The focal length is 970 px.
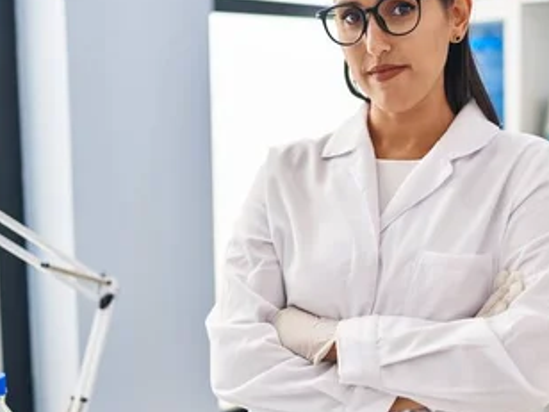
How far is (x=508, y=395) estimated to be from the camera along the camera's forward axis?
1338 millimetres

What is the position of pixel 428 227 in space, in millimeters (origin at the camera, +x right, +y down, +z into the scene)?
(229, 32, 1447)

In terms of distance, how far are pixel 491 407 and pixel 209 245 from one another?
1.38 metres

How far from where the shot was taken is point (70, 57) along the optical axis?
2248 millimetres

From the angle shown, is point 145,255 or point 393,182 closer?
point 393,182

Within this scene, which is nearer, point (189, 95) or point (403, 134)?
point (403, 134)

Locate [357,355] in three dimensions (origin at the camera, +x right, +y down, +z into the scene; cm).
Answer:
(12, 21, 138)

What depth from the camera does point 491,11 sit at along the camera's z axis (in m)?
2.79

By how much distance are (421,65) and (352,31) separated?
4.5 inches

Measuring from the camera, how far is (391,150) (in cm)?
156

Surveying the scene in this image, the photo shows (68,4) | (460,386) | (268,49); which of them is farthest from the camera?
(268,49)

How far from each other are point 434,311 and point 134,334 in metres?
1.20

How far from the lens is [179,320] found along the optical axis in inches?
101

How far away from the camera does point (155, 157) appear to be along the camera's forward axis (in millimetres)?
2473

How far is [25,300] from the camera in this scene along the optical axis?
2.42 m

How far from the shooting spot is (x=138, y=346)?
8.11ft

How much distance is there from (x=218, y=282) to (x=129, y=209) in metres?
0.43

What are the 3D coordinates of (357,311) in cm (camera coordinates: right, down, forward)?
(13, 16, 147)

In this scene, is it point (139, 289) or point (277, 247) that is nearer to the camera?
point (277, 247)

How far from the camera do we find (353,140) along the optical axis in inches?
61.9

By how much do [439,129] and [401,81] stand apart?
15cm

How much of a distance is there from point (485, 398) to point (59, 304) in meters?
1.28

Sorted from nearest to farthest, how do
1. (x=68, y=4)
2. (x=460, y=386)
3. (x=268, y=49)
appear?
(x=460, y=386), (x=68, y=4), (x=268, y=49)
